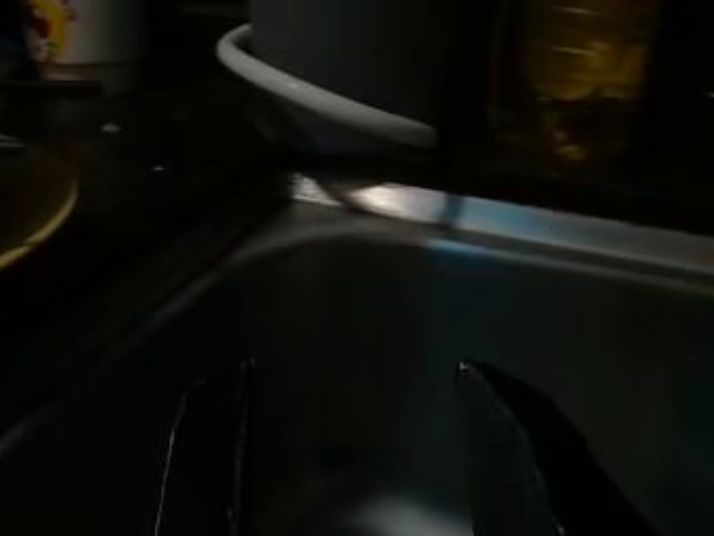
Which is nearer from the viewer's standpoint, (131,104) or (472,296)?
(472,296)

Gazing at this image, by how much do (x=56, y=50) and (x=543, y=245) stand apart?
1.044 ft

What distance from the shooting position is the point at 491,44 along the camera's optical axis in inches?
18.31

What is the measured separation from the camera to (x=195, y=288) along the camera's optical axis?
0.38 meters

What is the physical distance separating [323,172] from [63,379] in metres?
0.20

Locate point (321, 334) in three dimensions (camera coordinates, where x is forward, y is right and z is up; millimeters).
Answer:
(430, -19, -33)

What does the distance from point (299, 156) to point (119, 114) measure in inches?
4.80

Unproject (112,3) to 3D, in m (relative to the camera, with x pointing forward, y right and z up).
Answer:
(0.504, -0.151, 0.164)

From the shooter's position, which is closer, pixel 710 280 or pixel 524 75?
pixel 710 280

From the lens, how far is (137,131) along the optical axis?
1.540 ft

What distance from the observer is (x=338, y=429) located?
454 millimetres

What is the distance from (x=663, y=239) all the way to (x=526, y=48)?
124mm

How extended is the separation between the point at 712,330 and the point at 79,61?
1.278 ft

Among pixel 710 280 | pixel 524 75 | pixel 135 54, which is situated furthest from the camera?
pixel 135 54

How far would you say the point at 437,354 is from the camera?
17.43 inches

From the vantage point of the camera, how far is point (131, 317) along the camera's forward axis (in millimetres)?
337

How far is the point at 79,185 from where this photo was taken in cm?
39.4

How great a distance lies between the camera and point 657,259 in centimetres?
40.9

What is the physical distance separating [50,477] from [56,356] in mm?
43

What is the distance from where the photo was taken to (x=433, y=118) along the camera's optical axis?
1.480 feet

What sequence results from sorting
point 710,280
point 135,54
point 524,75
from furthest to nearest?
point 135,54 > point 524,75 > point 710,280

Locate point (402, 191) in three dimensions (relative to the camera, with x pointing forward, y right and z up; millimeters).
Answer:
(446, 23, 41)

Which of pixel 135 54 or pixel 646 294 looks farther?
pixel 135 54
